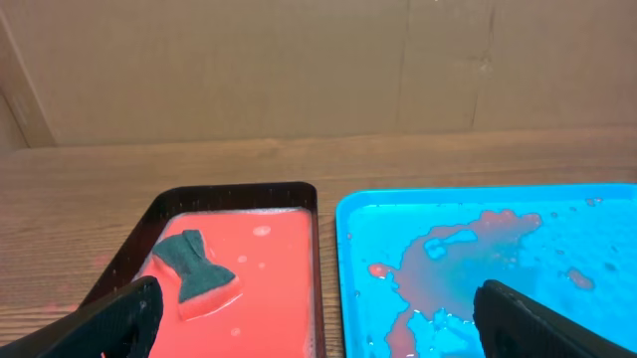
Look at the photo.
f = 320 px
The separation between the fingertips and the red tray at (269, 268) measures 0.240 m.
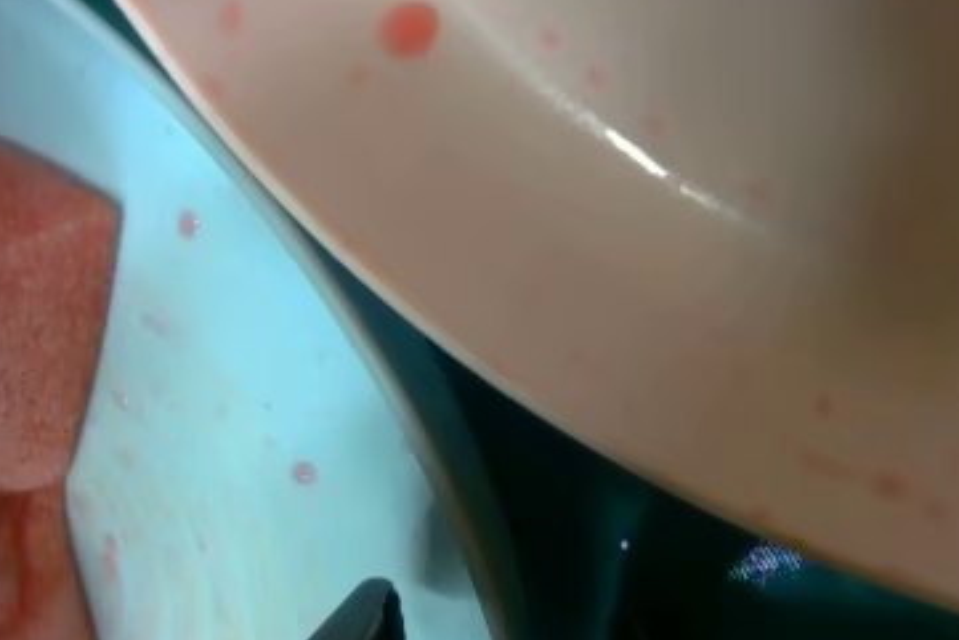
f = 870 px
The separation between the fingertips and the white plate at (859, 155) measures 0.062 m.
